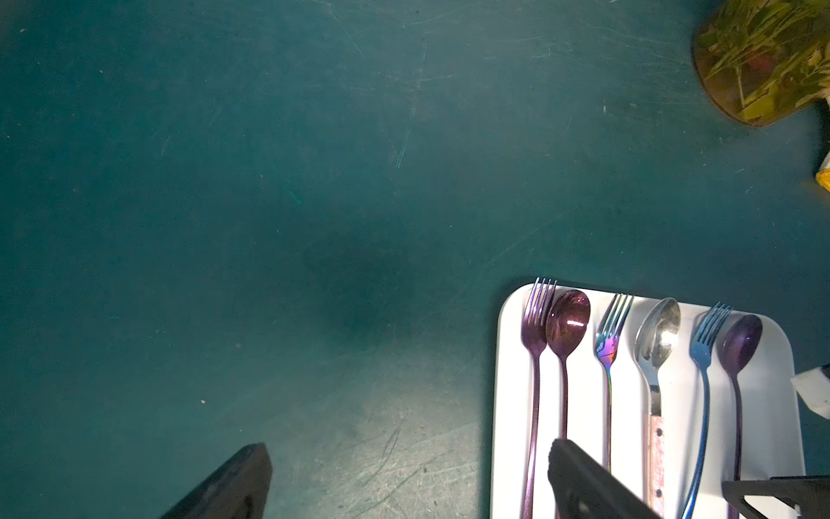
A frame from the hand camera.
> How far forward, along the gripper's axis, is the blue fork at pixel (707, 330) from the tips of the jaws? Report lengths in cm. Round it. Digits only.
17
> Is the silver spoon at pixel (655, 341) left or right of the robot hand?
right
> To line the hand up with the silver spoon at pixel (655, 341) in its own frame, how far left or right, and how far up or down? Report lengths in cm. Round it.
22 to the right, 8 down
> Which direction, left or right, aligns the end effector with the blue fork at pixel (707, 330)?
right
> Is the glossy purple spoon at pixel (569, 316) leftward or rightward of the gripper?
right
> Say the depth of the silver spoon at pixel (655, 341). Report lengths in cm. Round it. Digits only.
26
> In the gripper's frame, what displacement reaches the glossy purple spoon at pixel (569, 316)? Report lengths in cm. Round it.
13 to the right, 5 down, 14 forward
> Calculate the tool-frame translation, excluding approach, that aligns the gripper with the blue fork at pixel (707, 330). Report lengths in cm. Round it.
29 to the right, 8 down
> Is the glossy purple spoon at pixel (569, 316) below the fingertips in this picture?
no
